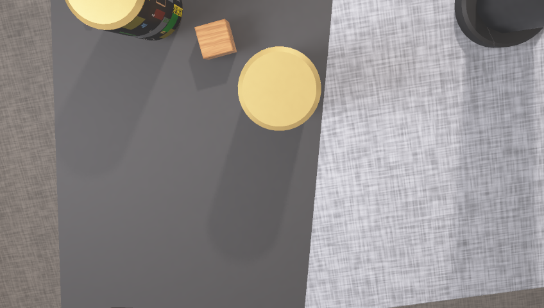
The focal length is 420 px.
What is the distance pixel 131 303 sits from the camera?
502 mm

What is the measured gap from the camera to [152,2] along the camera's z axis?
1.108 feet

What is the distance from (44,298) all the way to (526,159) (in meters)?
1.542

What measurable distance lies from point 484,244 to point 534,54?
0.694 feet

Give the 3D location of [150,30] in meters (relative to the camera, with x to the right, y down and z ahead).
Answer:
(-0.110, -0.112, 0.378)

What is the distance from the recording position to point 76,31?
17.42 inches

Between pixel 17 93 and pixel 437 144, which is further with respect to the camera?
pixel 17 93

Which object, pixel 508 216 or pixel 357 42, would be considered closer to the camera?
pixel 357 42

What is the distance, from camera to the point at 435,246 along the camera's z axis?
475 millimetres

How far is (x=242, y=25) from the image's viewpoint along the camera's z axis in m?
0.435

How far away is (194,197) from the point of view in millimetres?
474

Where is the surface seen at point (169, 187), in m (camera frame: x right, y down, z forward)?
(-0.117, 0.038, 0.472)

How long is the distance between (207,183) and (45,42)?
108.8cm

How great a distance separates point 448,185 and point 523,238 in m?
0.107

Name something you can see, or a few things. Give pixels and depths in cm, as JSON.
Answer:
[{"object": "can", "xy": [279, 88], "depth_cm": 32.6}, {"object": "block", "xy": [215, 39], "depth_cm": 40.9}]

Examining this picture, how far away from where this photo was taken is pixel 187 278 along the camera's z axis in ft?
1.619

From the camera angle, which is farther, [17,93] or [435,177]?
[17,93]

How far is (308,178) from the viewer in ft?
1.524
